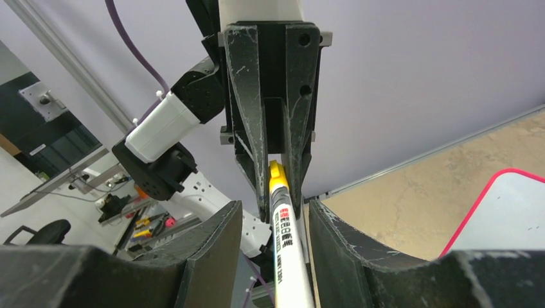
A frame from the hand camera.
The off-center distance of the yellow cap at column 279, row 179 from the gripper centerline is 3 millimeters to the right.
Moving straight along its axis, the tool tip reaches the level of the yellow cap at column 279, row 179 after 23 millimeters.
